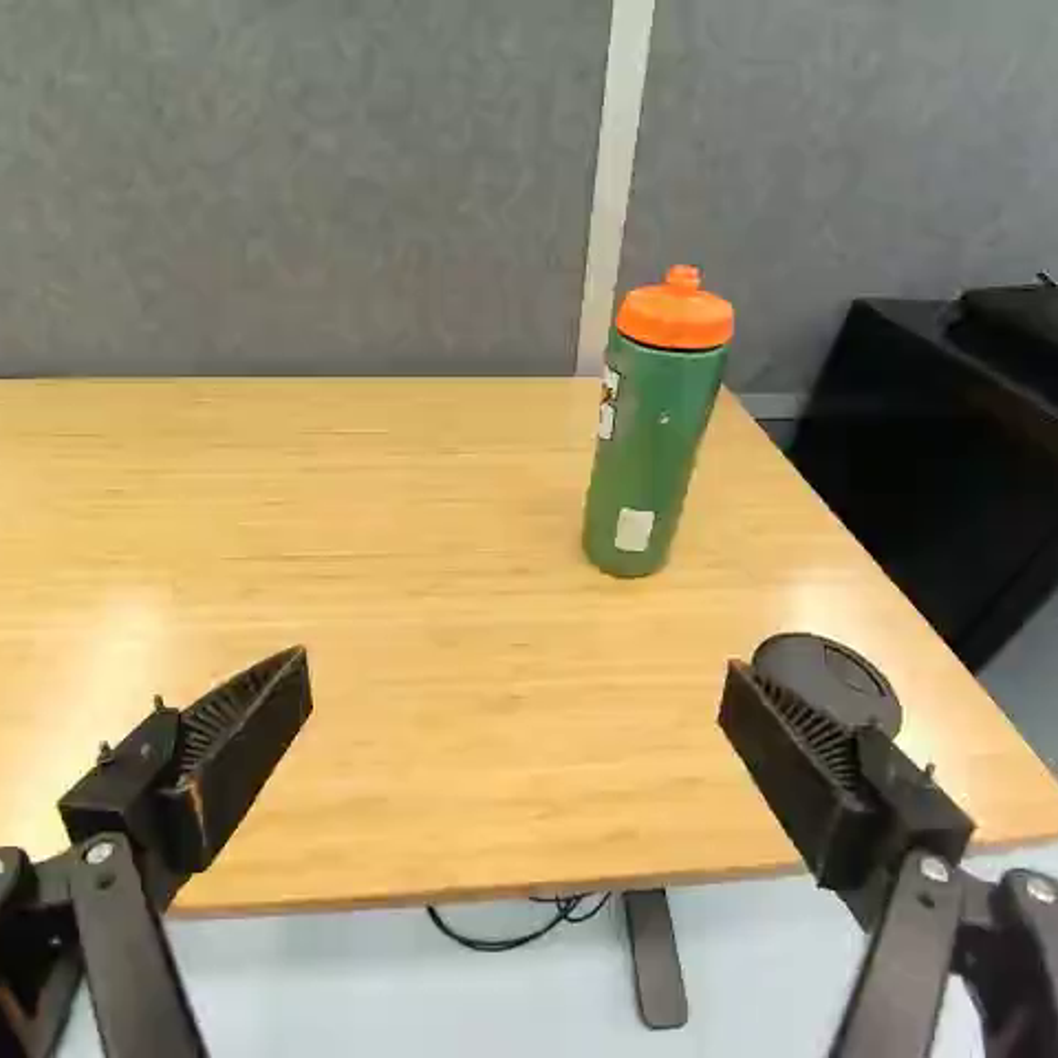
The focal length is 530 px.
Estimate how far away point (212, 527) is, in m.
0.442
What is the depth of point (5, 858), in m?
0.101
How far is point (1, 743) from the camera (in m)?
0.290
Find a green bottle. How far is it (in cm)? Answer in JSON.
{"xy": [666, 347], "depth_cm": 29.8}
